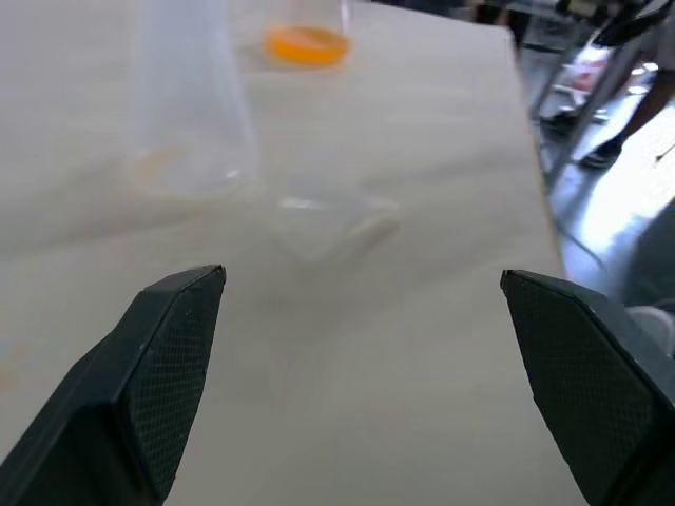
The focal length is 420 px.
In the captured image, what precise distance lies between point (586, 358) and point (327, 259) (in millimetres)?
179

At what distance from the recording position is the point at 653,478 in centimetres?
5.8

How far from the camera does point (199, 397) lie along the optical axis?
0.275 ft

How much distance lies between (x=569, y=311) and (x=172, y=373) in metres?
0.071

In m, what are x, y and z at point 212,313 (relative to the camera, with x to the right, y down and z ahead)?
(-0.028, 0.014, 0.094)

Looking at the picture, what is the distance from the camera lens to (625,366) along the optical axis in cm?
6.1

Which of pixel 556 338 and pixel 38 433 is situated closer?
pixel 38 433

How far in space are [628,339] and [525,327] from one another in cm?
2.8

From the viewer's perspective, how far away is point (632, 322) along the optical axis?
0.068 metres

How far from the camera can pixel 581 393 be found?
0.070 metres

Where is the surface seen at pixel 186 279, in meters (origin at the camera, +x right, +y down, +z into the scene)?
(-0.031, 0.005, 0.084)

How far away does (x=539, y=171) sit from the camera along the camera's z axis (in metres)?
0.362

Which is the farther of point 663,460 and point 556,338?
point 556,338

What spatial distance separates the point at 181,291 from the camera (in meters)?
0.076

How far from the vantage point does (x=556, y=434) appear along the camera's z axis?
3.04 inches

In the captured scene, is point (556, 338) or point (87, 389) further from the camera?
point (556, 338)

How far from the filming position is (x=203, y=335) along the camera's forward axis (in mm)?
86

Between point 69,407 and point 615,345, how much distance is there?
80 millimetres

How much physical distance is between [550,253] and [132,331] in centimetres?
28.1

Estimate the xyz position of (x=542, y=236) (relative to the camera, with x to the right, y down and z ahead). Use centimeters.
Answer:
(14.8, -1.2, 29.7)

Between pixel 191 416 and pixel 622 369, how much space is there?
0.243 feet
